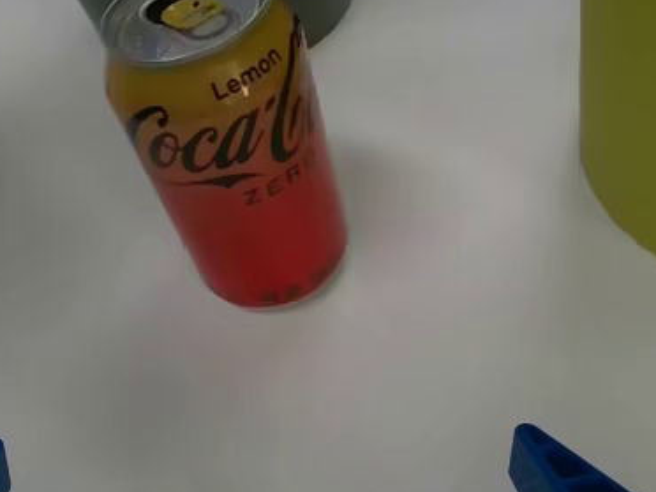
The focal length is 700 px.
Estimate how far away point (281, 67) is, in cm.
21.2
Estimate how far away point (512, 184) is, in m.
0.31
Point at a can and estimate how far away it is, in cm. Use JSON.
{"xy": [226, 134], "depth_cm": 21.5}
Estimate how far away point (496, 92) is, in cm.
34.5
